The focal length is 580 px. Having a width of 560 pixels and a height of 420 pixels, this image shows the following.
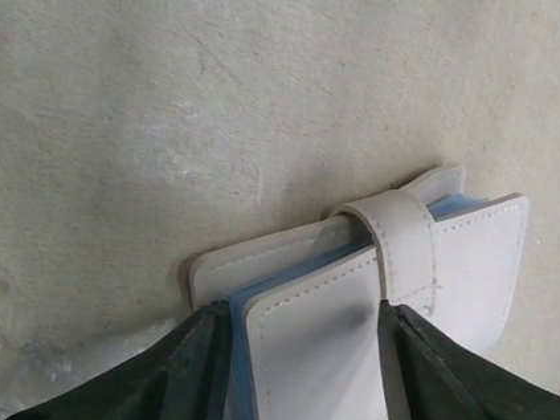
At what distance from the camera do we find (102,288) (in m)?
0.147

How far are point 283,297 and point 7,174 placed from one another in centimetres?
6.7

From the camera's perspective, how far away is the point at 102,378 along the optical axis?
3.41 inches

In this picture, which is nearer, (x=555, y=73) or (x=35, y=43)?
(x=35, y=43)

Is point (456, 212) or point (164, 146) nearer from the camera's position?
point (164, 146)

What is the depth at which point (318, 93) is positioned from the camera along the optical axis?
0.167 m

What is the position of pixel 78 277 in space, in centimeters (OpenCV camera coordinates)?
(-4.8, 1.6, 14.3)

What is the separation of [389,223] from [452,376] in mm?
69

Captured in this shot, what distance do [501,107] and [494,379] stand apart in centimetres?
15.3

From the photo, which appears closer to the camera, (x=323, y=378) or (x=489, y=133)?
(x=323, y=378)

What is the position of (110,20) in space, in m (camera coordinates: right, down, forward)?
(-0.039, -0.043, 0.132)

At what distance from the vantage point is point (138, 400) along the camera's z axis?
0.256 feet

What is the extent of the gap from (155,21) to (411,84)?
8.7cm

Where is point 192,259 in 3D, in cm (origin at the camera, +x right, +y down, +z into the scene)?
(-2.3, 1.3, 15.8)

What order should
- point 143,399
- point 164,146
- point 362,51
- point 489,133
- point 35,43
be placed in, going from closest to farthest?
point 143,399 < point 35,43 < point 164,146 < point 362,51 < point 489,133

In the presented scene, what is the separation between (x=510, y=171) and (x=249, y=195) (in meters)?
0.120

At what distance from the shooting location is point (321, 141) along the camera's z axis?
0.171m

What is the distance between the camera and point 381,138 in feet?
0.603

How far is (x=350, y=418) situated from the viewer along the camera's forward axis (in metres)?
0.164

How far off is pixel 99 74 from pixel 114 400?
3.21 inches

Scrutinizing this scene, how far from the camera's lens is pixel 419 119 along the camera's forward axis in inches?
7.52

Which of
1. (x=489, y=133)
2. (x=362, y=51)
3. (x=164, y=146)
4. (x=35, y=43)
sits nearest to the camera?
(x=35, y=43)

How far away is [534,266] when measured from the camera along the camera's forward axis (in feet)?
0.824
